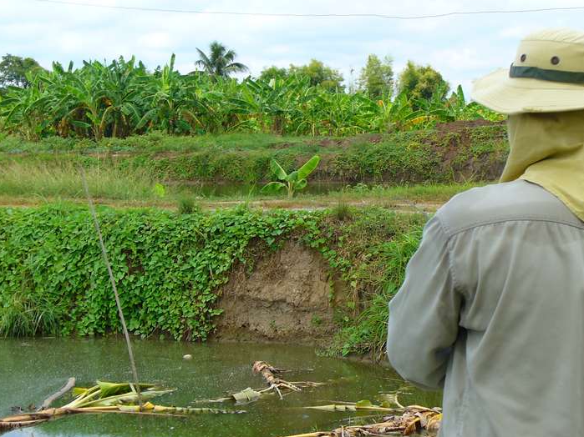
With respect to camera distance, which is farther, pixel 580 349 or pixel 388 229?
pixel 388 229

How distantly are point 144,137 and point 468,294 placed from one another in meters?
19.2

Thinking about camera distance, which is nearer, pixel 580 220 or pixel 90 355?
pixel 580 220

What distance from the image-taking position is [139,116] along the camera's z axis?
2099cm

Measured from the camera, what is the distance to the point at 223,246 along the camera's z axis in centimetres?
805

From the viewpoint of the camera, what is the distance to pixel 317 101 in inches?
926

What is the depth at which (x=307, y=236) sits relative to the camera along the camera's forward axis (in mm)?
7903

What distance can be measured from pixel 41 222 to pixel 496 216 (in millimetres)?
7865

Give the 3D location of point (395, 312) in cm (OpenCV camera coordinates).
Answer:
(23, 21, 168)

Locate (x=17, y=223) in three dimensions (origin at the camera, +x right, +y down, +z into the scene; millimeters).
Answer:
(-3102, 61, 8775)

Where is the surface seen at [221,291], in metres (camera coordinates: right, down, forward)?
(-0.73, 0.77, 8.09)

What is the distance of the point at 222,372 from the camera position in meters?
6.90

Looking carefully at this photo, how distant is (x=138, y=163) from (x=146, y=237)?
1053 centimetres

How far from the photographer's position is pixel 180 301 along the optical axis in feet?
26.5

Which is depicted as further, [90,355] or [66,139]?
[66,139]

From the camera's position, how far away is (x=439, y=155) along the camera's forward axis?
1685 cm

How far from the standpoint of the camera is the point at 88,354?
25.0ft

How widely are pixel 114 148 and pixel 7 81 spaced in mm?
32713

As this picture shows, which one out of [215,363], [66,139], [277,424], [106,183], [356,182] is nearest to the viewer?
[277,424]

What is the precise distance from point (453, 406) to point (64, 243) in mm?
7403

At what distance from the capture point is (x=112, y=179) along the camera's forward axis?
12917mm

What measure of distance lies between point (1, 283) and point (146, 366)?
2.51 metres

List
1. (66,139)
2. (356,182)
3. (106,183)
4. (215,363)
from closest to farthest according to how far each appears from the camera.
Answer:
(215,363) → (106,183) → (356,182) → (66,139)
